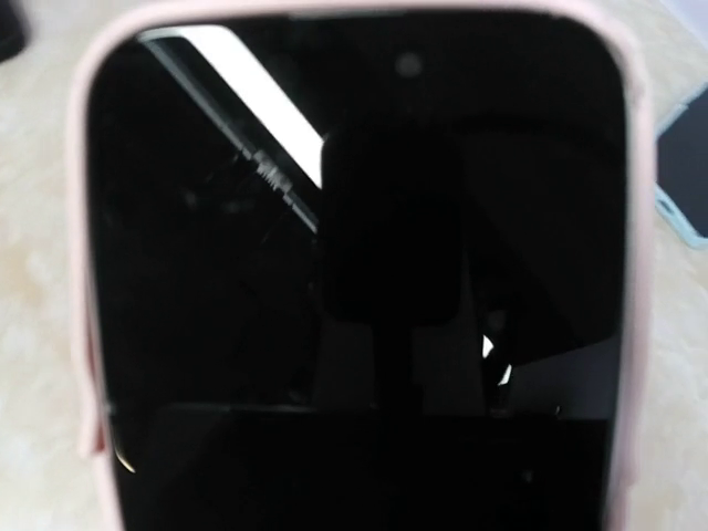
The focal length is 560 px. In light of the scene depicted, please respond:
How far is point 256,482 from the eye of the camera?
76mm

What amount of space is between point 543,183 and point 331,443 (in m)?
0.045

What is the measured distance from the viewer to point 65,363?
20.9 cm

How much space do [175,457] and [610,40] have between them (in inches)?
16.84

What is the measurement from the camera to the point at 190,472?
0.076 meters

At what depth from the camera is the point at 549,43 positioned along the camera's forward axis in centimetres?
6.9

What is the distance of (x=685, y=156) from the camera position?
0.332 meters

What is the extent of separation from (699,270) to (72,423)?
0.346 meters

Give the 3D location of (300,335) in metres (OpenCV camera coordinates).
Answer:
(-0.007, 0.009, 0.076)

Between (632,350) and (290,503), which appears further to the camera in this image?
(632,350)

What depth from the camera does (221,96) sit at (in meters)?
0.073

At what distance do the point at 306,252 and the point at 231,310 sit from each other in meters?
0.013

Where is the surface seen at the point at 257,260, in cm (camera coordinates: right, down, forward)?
(-1.2, -0.1, 7.5)

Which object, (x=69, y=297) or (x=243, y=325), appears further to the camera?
(x=69, y=297)

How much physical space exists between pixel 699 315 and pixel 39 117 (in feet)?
1.224

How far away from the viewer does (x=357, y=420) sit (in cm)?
7.4

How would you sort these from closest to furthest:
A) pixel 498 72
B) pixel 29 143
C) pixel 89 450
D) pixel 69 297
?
pixel 498 72 → pixel 89 450 → pixel 69 297 → pixel 29 143

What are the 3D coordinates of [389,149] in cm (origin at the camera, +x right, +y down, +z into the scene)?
(0.5, -1.5, 7.2)

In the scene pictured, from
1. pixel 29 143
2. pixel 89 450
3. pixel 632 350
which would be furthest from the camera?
pixel 632 350

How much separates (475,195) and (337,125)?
0.020m

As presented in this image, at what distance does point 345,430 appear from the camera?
7.4cm

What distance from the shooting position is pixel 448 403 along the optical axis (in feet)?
0.241

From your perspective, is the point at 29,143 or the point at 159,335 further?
the point at 29,143
